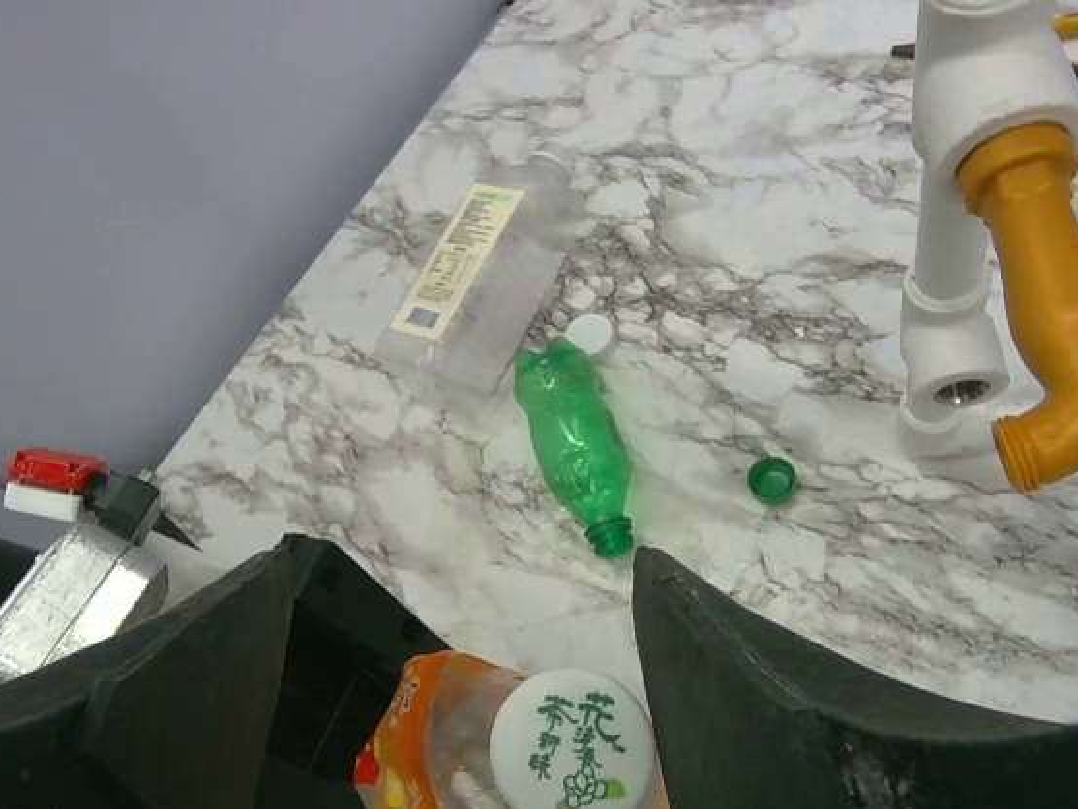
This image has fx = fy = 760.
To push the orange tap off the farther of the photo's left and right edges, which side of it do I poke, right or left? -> right
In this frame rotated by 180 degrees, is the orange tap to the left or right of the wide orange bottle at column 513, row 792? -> left
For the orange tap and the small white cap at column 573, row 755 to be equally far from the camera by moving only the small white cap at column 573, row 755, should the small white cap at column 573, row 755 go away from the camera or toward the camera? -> away from the camera
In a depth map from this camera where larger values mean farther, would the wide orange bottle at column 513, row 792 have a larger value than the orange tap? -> no
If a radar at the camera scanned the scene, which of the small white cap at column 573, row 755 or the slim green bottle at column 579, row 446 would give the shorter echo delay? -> the small white cap
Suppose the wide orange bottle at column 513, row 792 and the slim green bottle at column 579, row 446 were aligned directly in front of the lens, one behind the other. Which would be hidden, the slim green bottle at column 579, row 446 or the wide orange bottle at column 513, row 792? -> the slim green bottle
